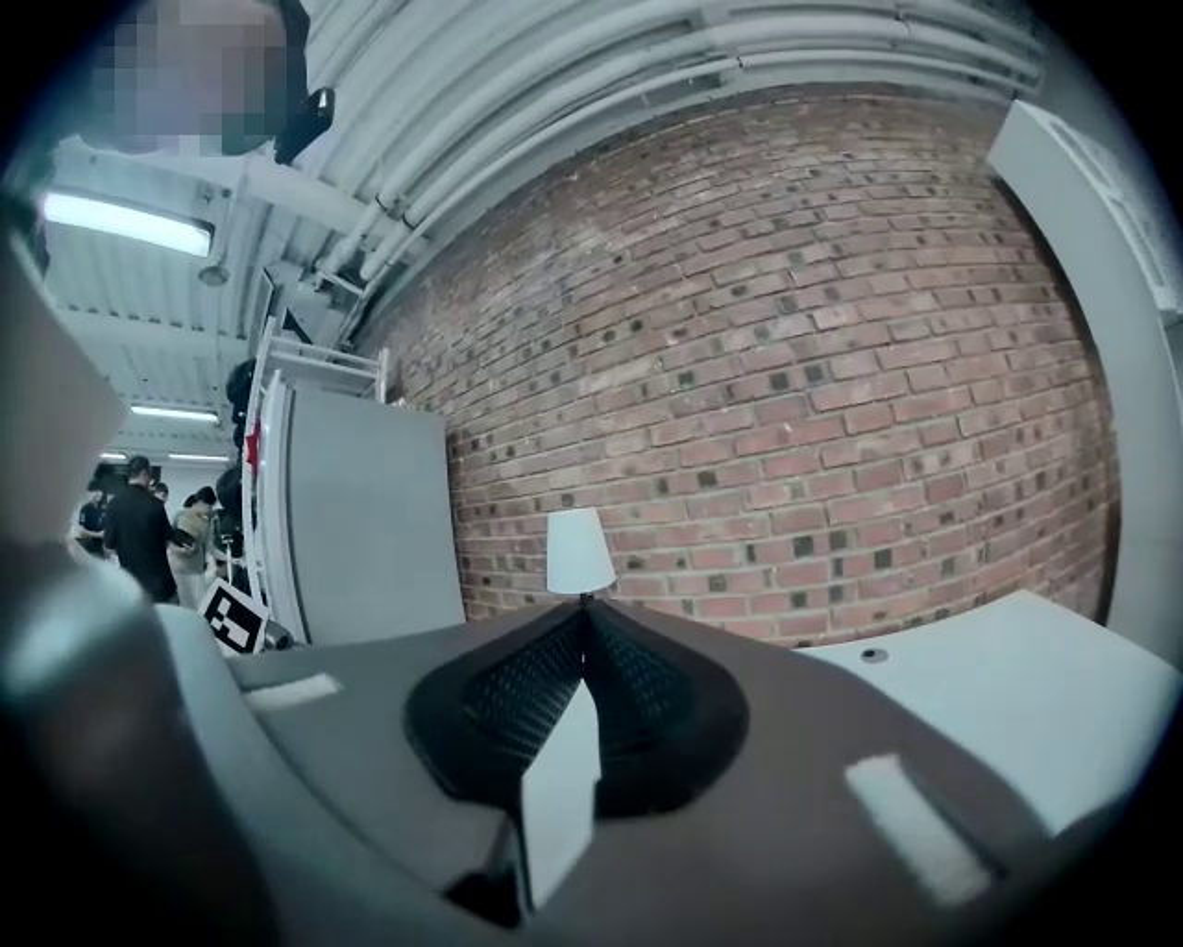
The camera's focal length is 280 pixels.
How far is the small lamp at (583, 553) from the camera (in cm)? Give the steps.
Real size ~ 13.1 cm
Edge pixels: (548, 553), (607, 553)
Apparent size = 607 - 548 = 59 px
Depth = focal length * real size / apparent size = 280 * 13.1 / 59 = 62.2 cm
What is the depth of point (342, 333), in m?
1.481
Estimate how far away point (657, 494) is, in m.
0.641
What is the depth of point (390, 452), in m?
0.734
